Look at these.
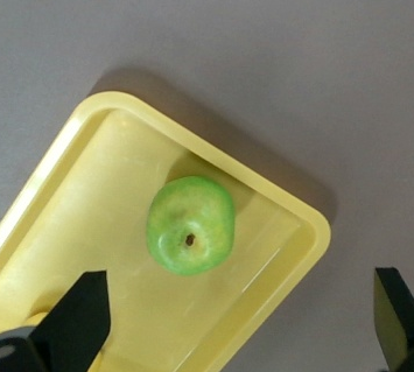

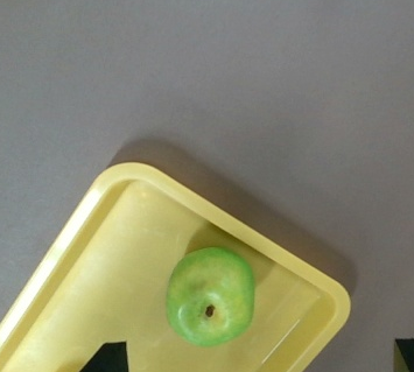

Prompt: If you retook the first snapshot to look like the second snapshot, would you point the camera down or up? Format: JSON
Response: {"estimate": "up"}

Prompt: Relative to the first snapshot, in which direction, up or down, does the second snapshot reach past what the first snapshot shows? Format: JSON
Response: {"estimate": "up"}

